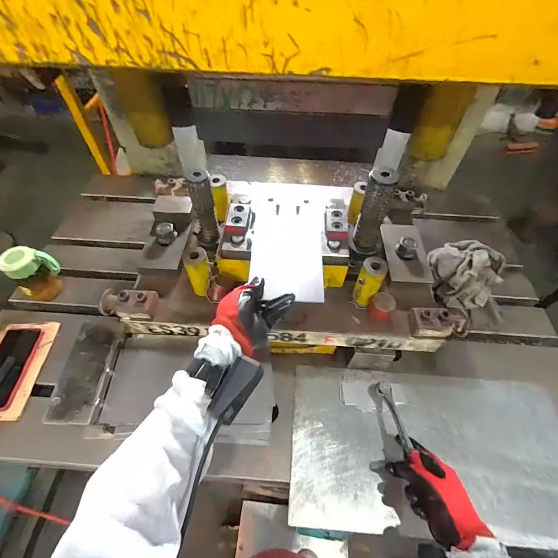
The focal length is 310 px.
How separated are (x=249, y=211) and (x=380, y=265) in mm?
254

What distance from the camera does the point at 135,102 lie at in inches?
12.13

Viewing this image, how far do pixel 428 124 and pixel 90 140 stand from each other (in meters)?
1.159

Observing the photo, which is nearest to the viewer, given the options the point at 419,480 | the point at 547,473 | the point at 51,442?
the point at 419,480

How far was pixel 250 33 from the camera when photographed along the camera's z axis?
0.101 meters

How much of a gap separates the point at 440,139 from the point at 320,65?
0.262 m

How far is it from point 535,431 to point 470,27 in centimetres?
72.1

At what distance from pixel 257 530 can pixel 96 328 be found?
3.575 feet

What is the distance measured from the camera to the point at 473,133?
847 mm

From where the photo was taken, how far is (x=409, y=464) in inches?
18.17

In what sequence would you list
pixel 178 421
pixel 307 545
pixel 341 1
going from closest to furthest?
1. pixel 341 1
2. pixel 178 421
3. pixel 307 545

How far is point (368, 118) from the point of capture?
13.38 inches

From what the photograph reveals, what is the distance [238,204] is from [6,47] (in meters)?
0.493

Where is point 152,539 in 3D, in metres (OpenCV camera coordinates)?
(-0.111, 0.228, 0.270)

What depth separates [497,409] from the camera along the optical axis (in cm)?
59.4

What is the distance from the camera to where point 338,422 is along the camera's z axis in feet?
1.897

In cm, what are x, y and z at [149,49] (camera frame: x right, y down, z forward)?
(-4.4, -7.9, 10.6)

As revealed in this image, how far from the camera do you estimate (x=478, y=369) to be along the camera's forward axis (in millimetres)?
640

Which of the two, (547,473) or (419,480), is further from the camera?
(547,473)

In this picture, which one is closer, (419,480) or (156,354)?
(419,480)

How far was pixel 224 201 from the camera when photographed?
0.658 m

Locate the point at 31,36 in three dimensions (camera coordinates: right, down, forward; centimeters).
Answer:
(-8.5, -8.3, 10.6)

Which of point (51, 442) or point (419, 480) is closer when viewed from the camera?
point (419, 480)
